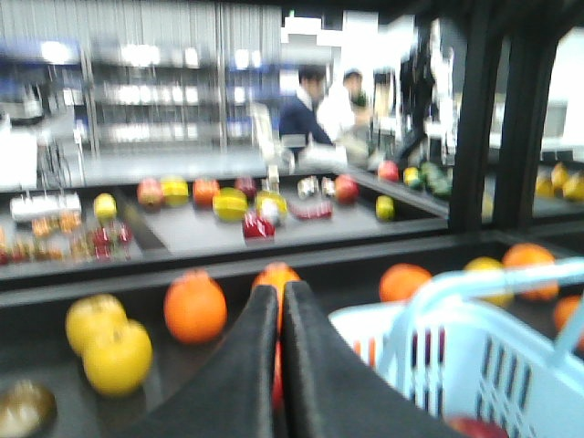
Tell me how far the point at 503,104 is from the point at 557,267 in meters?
0.80

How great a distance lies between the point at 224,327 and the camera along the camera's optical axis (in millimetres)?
732

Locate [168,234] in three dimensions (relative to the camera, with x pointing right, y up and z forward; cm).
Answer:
(-29.6, -8.6, 117.5)

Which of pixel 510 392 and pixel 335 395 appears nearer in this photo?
pixel 335 395

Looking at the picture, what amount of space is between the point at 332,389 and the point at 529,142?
104.3cm

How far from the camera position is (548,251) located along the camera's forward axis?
2.943 ft

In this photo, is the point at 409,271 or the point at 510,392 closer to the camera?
the point at 510,392

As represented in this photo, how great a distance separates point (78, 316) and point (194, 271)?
0.26 metres

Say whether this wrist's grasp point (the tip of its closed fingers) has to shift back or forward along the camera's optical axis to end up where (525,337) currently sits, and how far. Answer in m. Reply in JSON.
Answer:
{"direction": "forward", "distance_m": 0.302}

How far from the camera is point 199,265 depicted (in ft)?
2.83

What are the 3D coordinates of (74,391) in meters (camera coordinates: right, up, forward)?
(-0.265, -0.242, 0.580)

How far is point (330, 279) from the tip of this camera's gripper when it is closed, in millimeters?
744

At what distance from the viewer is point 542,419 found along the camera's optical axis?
1.308 ft

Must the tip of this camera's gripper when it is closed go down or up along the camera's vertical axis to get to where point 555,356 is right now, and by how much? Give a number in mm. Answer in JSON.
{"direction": "down", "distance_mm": 103}

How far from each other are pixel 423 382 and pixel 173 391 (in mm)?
310

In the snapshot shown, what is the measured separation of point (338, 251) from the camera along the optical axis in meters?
0.96

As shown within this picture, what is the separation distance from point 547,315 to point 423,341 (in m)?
0.43

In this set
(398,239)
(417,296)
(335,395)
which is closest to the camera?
(335,395)

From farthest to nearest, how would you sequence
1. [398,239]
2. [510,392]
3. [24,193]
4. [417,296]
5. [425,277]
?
[24,193], [398,239], [425,277], [510,392], [417,296]

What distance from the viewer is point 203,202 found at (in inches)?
55.87

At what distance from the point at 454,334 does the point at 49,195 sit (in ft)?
4.12

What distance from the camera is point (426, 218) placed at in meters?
1.19

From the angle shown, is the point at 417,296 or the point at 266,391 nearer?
the point at 266,391

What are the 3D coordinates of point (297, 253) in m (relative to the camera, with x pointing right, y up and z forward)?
(0.032, -0.108, 0.929)

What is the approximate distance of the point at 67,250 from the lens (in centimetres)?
104.2

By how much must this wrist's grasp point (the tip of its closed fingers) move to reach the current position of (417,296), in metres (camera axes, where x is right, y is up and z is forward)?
(0.091, -0.034, 0.184)

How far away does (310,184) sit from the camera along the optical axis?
5.131 ft
